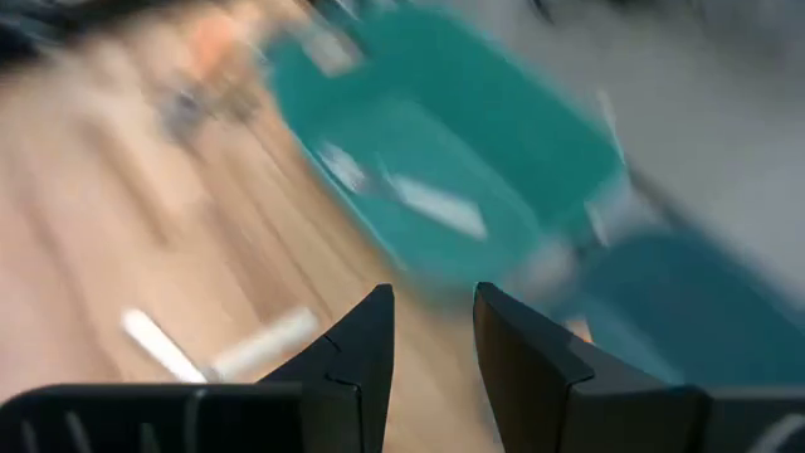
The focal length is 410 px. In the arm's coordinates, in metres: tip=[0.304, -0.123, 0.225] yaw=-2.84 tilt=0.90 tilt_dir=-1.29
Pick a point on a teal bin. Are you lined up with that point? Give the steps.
Teal bin: at (466, 165)
Where the gripper would land if it went straight down: (404, 413)
Error right in the picture ~ 0.066 m
Error up in the picture ~ 0.238 m
Picture right, in the arm's axes = (cos(yaw), sin(yaw)) = (cos(-2.84), sin(-2.84)) = (-0.955, -0.297)
Picture up, in the arm's axes = (-sin(yaw), cos(yaw)) = (0.297, -0.955)
Move = error right * picture right + error up * picture up = 0.066 * (-0.955, -0.297) + 0.238 * (0.297, -0.955) = (0.008, -0.247) m
Target = tip + move = (0.304, -0.123) + (0.008, -0.247) = (0.312, -0.370) m
Distance to move = sqrt(0.008**2 + (-0.247)**2) = 0.247 m
Lined up (within 0.02 m)? 0.247 >= 0.02, so no
